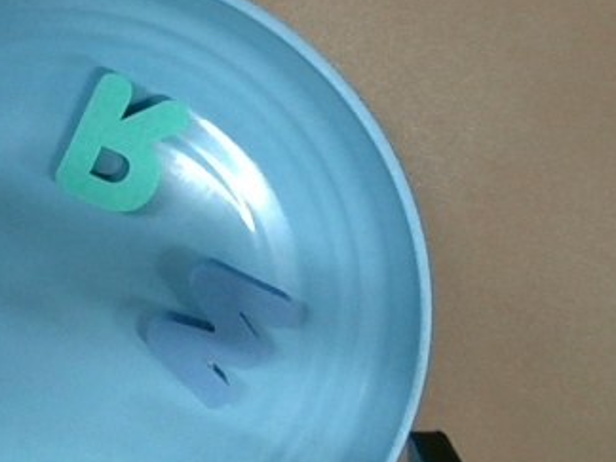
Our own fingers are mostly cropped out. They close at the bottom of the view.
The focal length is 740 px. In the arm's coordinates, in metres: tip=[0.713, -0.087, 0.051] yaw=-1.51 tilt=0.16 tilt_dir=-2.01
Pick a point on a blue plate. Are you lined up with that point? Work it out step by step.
Blue plate: pixel (44, 202)
Where the gripper would land: (180, 358)
Offset right in the image ~ -0.034 m
Offset up in the image ~ 0.046 m
Image right, in the arm's axes = (cos(yaw), sin(yaw)) = (cos(-1.51), sin(-1.51)) = (0.061, -0.998)
Image up, in the arm's axes = (-sin(yaw), cos(yaw)) = (0.998, 0.061)
Move = offset right * image right + offset up * image up = -0.034 * (0.061, -0.998) + 0.046 * (0.998, 0.061) = (0.044, 0.037) m
New position = tip + move = (0.713, -0.087) + (0.044, 0.037) = (0.757, -0.050) m
Length of the move = sqrt(0.044**2 + 0.037**2) = 0.057 m
Lined up (within 0.02 m)? 0.057 >= 0.02, so no
